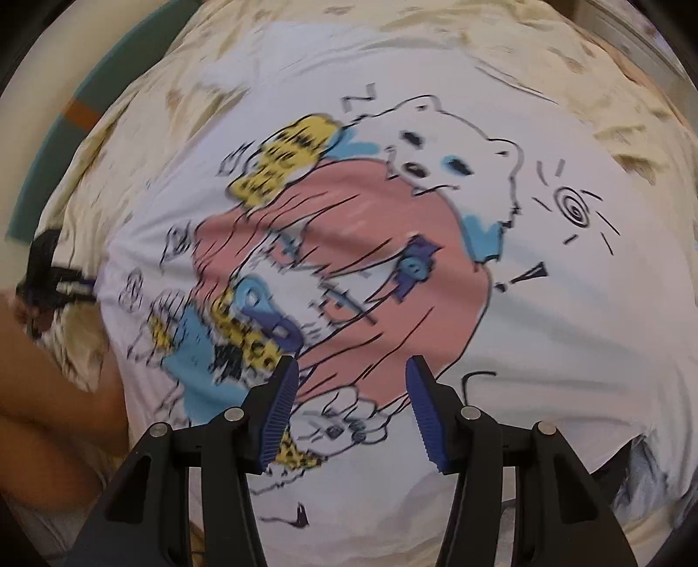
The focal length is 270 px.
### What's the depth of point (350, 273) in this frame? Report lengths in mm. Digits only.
213

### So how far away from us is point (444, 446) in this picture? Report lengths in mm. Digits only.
66

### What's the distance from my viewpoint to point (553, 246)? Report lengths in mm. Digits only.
176

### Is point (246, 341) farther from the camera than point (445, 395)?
Yes

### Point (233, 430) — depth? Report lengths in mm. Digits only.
68

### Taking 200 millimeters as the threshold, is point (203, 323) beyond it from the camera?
Yes

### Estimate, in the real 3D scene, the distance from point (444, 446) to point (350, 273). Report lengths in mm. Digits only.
161

